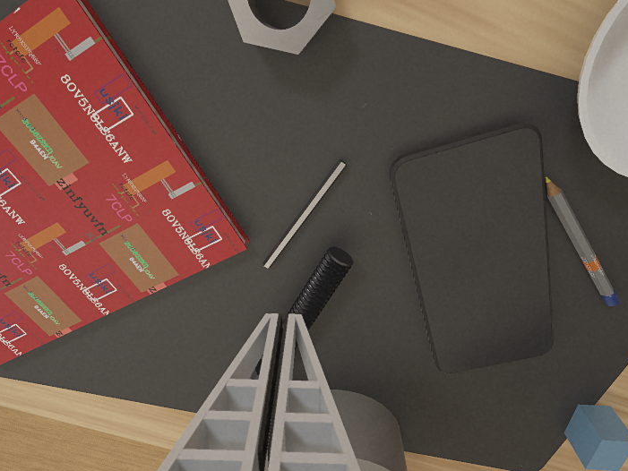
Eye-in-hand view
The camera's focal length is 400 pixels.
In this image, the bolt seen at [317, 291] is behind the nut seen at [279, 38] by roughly 6cm.
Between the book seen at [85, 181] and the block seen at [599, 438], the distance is 34cm.
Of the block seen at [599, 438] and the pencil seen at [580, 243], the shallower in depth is the pencil.
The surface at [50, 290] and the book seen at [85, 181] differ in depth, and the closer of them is the book seen at [85, 181].
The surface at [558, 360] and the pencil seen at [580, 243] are 9cm apart.
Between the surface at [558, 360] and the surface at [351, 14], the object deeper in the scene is the surface at [558, 360].
